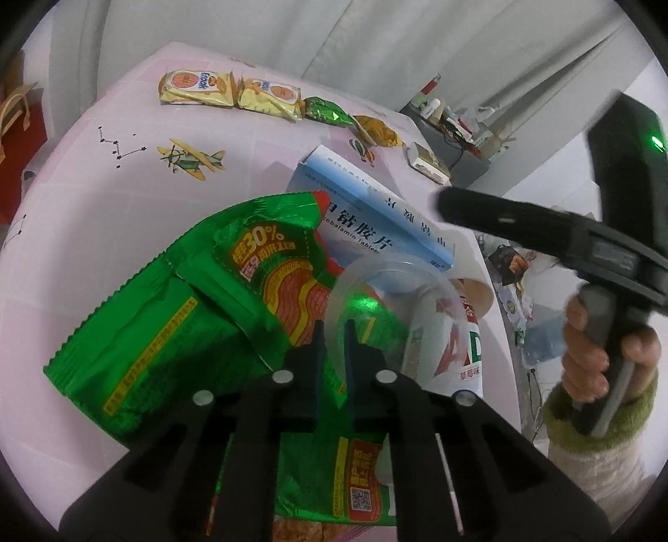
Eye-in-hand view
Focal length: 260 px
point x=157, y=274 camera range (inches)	3.0
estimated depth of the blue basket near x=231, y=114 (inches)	Blue basket not found
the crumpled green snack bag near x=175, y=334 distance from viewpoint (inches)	2.9
